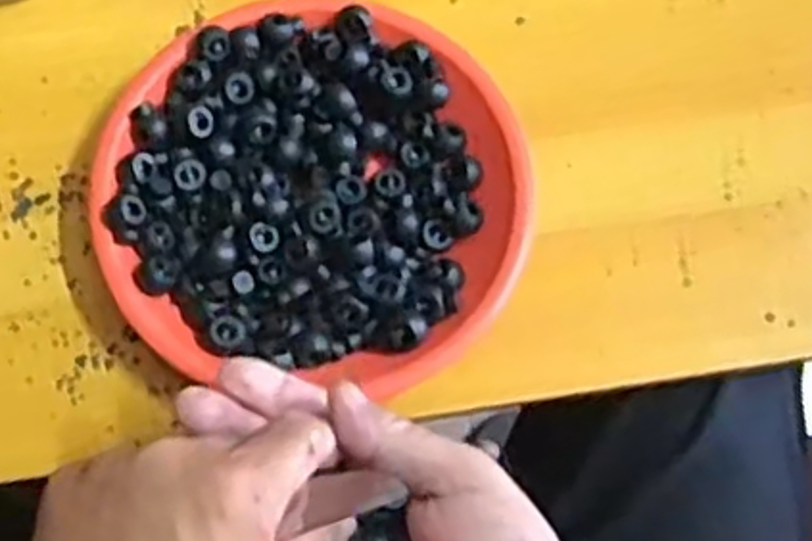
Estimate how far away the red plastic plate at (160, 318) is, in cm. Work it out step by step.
Edges: (85, 197), (534, 197)
Actual size ≈ 21.1 cm
Size in the image = 534 - 85 = 449 px
Focal length ≈ 1130 px
Depth = focal length × actual size / size in the image = 1130 × 21.1 / 449 = 53.1 cm
